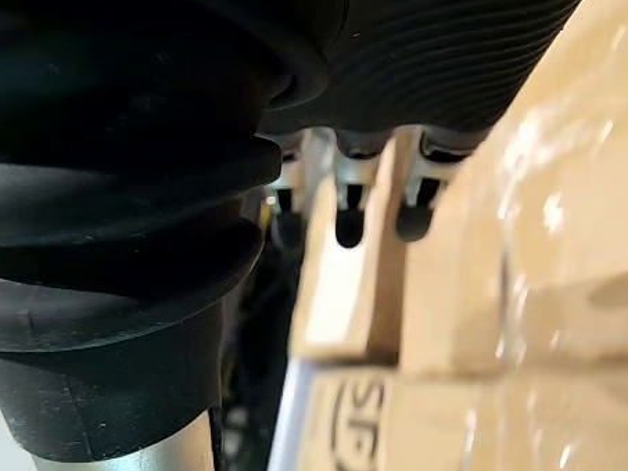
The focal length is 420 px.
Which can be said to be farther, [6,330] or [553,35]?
[553,35]

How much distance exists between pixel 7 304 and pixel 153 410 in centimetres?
3.0

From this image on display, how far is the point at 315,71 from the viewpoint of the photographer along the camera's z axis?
0.230ft

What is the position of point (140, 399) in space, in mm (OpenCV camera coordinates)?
(-30, 28, 68)

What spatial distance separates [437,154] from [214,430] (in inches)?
4.24

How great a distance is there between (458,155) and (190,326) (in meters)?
0.11

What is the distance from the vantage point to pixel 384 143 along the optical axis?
13.8 cm

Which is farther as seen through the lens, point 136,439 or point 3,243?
point 136,439

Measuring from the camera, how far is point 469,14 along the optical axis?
75 mm

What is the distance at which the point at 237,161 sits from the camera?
6.3 centimetres

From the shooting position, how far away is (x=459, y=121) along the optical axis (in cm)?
10.8

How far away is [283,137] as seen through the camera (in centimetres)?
12.2

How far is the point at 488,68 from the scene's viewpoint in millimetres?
90

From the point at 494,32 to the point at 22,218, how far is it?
0.08 metres

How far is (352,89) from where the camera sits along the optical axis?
91mm

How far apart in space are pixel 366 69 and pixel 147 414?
0.08 m

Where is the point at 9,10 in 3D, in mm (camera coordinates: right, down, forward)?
(-29, -21, 41)

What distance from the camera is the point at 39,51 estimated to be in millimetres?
43

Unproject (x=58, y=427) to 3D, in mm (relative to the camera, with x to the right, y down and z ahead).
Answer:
(-42, 32, 64)

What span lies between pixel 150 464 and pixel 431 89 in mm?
94

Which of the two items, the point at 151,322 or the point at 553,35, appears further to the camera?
the point at 553,35
